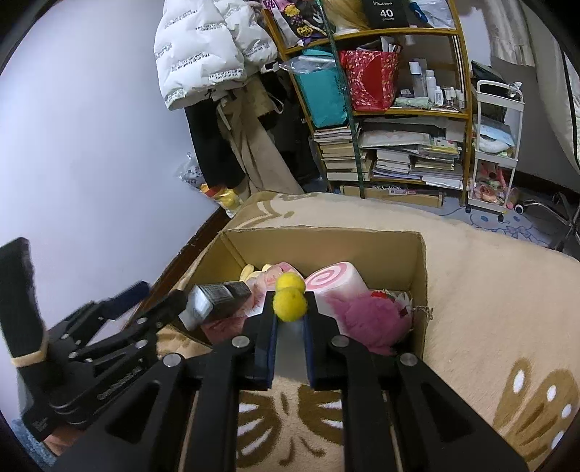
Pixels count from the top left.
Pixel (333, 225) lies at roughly 40.0 cm from the camera.
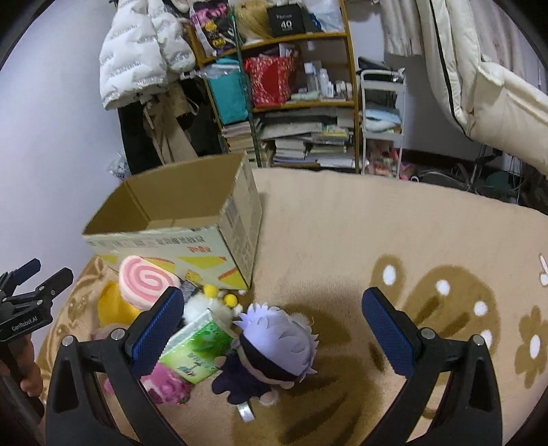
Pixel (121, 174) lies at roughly 92.7 cm from the camera.
